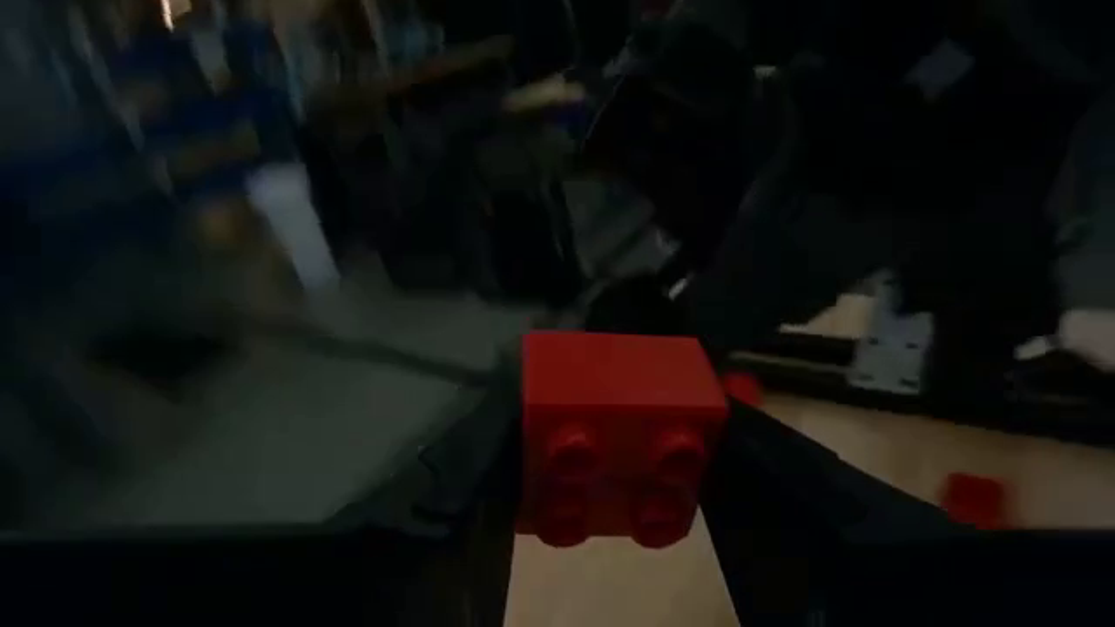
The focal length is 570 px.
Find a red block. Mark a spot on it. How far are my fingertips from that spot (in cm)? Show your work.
Where the fingertips would meet: pixel (613, 417), depth: about 11.0 cm
Red block: pixel (624, 408), depth: about 8.5 cm
Forward = object depth - fingertip depth = 8.5 - 11.0 = -2.5 cm
Right of the fingertips: about -0.1 cm
Down from the fingertips: about -0.6 cm
Distance = sqrt(forward^2 + right^2 + down^2) = sqrt((-2.5)^2 + (-0.1)^2 + (-0.6)^2) = 2.6 cm
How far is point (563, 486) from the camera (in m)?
0.089
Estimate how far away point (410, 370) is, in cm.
237.9
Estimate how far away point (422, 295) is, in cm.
301.9
